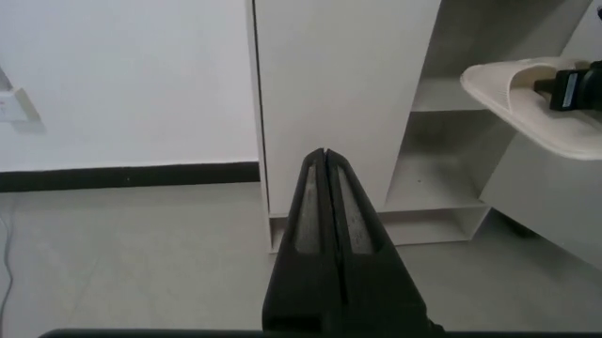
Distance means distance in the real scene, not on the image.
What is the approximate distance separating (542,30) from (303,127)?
0.391 meters

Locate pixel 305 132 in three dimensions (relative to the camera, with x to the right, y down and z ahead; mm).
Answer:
(9, -57, 449)

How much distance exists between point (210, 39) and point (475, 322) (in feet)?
2.384

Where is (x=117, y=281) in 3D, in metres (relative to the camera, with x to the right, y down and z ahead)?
(-0.360, 0.218, 0.603)

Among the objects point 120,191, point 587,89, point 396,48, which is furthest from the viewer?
point 120,191

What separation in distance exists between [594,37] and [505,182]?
0.803ft

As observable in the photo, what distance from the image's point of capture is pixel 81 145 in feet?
2.262

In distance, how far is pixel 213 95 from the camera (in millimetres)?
646

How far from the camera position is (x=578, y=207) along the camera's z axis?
0.479 metres

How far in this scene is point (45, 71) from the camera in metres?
0.590

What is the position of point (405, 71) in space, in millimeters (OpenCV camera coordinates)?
(142, -133, 406)

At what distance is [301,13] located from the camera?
1.132 ft

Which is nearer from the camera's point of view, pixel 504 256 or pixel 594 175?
pixel 594 175

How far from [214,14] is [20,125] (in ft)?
1.598

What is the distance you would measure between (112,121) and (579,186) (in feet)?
2.861

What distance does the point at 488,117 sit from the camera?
56.2 centimetres

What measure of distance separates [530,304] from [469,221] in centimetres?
18.8

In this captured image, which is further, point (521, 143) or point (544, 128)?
point (521, 143)

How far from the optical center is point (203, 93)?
0.642 metres

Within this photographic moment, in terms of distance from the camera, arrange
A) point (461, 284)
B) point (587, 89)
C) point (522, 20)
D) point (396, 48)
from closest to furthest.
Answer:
point (587, 89) < point (396, 48) < point (522, 20) < point (461, 284)

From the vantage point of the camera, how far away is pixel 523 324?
1.817ft

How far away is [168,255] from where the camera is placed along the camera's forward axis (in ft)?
2.107

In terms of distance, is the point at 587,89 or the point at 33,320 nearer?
the point at 587,89
